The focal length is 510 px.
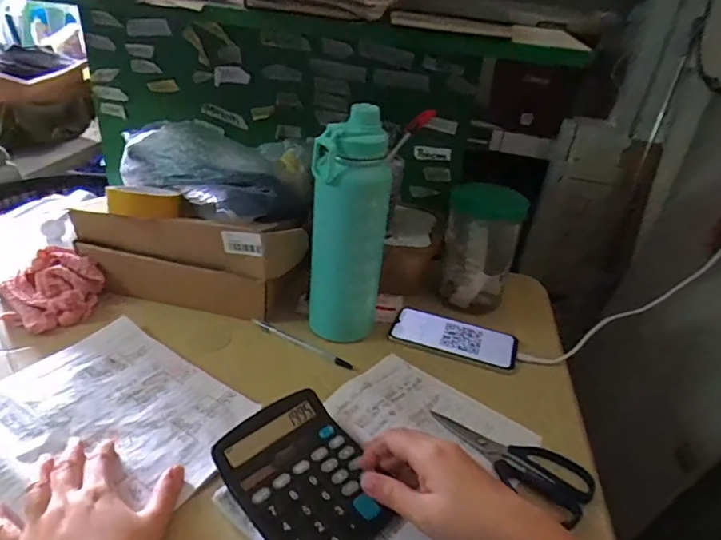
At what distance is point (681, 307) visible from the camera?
104.1 centimetres

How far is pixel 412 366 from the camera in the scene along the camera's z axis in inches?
24.21

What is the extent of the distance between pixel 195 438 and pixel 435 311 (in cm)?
37.1

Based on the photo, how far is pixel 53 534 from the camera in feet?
1.231

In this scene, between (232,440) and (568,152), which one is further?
(568,152)

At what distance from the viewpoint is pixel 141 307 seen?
0.665 m

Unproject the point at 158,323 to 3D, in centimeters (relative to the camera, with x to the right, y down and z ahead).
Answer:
(-25.8, 6.9, 65.1)

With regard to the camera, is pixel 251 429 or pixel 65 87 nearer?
pixel 251 429

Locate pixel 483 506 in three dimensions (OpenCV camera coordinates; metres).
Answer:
(0.090, 0.172, 0.373)

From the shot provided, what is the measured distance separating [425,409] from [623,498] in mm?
1173

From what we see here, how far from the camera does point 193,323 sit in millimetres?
660

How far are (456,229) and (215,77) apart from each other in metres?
0.417

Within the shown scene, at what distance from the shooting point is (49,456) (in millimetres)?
458

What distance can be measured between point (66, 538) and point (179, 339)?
0.288 metres

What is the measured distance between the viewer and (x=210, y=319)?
2.185ft

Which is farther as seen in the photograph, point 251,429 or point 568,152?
point 568,152

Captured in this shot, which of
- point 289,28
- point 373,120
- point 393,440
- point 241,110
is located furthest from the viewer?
point 241,110

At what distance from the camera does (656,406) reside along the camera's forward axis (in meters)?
1.225

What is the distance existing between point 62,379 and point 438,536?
411 millimetres

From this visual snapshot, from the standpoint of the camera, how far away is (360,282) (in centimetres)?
59.9

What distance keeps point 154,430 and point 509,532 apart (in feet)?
1.113

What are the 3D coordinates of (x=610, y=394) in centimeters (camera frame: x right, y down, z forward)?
(64.9, 32.3, 132.5)

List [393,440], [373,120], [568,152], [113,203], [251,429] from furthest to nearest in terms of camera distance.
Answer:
1. [568,152]
2. [113,203]
3. [373,120]
4. [251,429]
5. [393,440]
